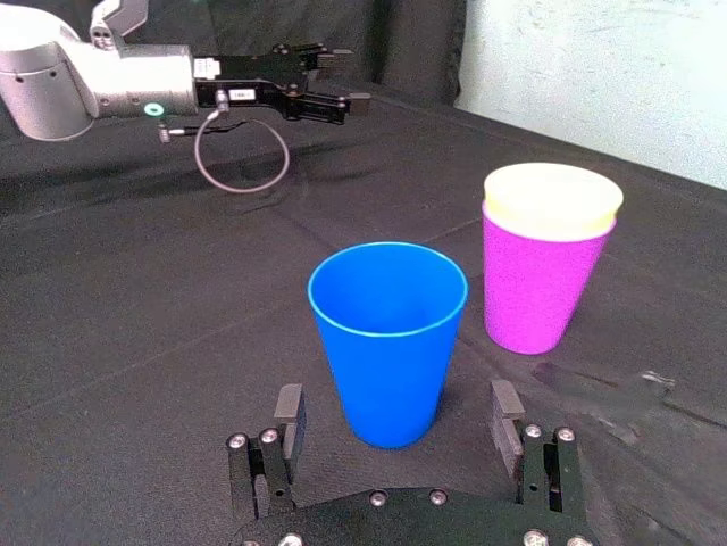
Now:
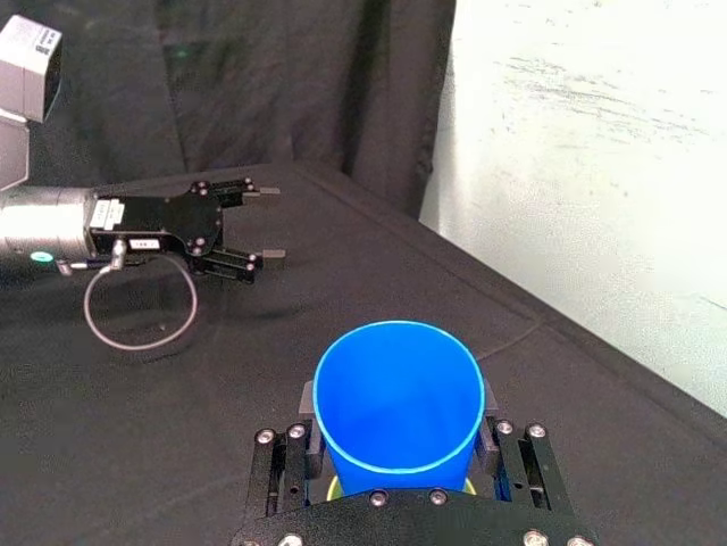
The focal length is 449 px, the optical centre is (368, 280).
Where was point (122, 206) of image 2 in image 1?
[217, 63]
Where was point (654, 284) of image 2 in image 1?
[694, 151]
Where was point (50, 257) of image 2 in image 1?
[161, 110]
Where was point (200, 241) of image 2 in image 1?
[293, 86]
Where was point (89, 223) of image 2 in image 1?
[193, 74]
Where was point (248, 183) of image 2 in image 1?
[321, 46]
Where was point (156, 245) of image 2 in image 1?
[252, 95]
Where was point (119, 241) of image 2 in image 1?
[221, 91]
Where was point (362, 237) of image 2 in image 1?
[412, 122]
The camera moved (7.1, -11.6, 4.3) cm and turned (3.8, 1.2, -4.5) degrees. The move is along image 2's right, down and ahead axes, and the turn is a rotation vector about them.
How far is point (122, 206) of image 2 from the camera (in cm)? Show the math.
Same point in image 1: (217, 63)
Lens distortion: small
With the camera's turn undone = (217, 63) rotated by (-3.8, -1.2, 4.5) degrees = (227, 86)
Disparity in y = 86 - 206 = -120 px
Pixels from centre = 86 - 280 = -194 px
Depth = (focal length * move down - pixels from centre * move ahead) / disparity = (449 * (-11.6) - (-194) * 4.3) / (-120) = (-5208.4 - (-834.2)) / (-120) = -4374.2 / (-120) = 36.5 cm
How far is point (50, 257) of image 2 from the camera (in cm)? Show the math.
Same point in image 1: (161, 110)
Lens distortion: small
With the camera's turn undone = (161, 110) rotated by (-3.8, -1.2, 4.5) degrees = (167, 126)
Disparity in y = 126 - 257 = -131 px
Pixels from centre = 126 - 280 = -154 px
Depth = (focal length * move down - pixels from centre * move ahead) / disparity = (449 * (-11.6) - (-154) * 4.3) / (-131) = (-5208.4 - (-662.2)) / (-131) = -4546.2 / (-131) = 34.7 cm
